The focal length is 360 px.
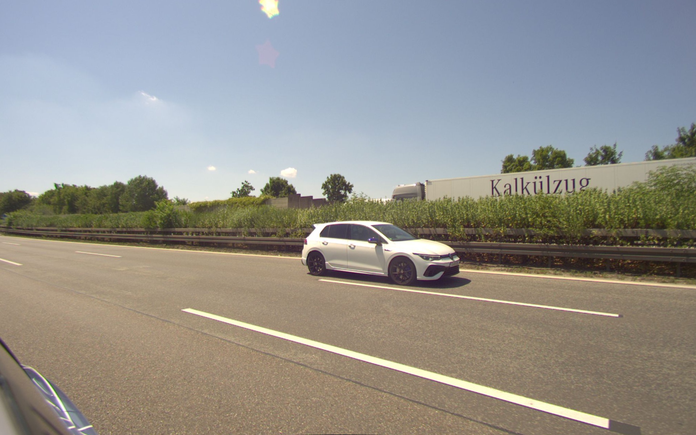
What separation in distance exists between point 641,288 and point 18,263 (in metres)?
19.9

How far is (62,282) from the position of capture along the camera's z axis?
9.33 m

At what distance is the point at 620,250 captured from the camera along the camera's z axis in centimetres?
886

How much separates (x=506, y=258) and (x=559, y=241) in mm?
1515

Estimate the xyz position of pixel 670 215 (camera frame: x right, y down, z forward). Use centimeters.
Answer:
(778, -1, 859)

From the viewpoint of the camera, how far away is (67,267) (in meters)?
12.5

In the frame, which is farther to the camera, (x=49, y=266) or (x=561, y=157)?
(x=561, y=157)

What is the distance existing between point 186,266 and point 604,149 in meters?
29.8

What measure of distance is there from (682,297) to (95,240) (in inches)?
1433

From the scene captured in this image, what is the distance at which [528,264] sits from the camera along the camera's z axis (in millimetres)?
10326

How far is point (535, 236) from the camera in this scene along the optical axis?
1142cm

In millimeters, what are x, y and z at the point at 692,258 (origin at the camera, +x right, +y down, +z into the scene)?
(7780, 904, 8040)

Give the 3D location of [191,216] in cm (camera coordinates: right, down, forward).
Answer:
(-1006, 1, 2410)

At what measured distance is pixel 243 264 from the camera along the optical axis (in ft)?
40.3

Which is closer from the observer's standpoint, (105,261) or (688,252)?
(688,252)

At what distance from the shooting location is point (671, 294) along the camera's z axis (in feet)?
21.1

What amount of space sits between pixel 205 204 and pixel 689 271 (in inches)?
2193

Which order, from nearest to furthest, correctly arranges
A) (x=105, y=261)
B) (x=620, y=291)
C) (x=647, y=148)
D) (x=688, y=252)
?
(x=620, y=291)
(x=688, y=252)
(x=105, y=261)
(x=647, y=148)

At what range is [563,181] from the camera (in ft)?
63.8

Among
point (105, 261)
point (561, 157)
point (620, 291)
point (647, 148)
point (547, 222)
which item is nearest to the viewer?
point (620, 291)

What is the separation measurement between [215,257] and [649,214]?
14.5 metres

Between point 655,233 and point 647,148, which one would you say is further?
point 647,148

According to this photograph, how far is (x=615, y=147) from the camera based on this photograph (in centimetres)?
2694
